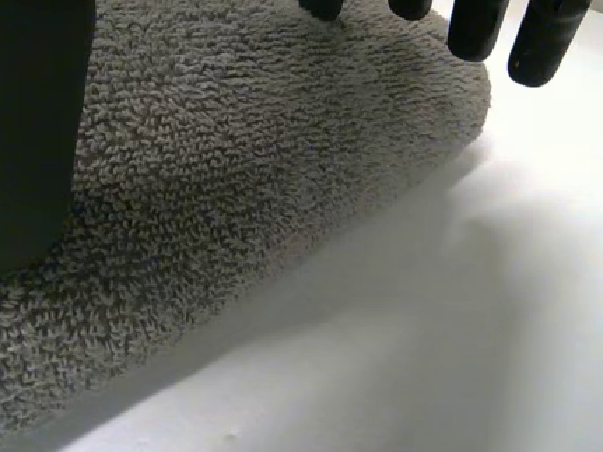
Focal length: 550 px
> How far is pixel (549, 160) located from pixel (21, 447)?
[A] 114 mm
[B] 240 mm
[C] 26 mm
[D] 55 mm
[B]
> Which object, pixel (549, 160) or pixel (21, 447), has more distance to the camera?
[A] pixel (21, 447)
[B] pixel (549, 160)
[B]
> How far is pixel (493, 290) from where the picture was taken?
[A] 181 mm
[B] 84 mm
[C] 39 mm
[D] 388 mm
[A]
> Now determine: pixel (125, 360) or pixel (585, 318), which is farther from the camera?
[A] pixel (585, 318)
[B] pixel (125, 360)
[A]
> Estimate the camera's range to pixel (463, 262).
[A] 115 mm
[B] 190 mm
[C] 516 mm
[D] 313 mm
[B]
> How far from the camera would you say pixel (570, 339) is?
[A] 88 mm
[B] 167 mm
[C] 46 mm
[B]
